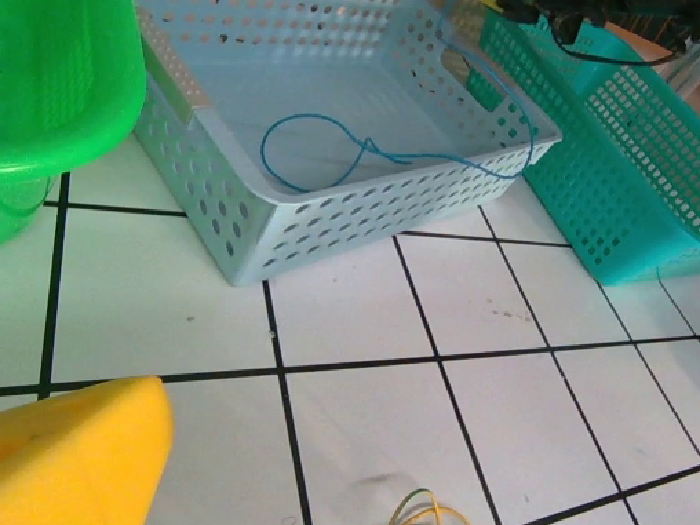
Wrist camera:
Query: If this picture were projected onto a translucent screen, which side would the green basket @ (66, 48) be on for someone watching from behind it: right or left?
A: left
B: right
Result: B
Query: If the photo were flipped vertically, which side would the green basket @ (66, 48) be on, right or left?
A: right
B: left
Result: B
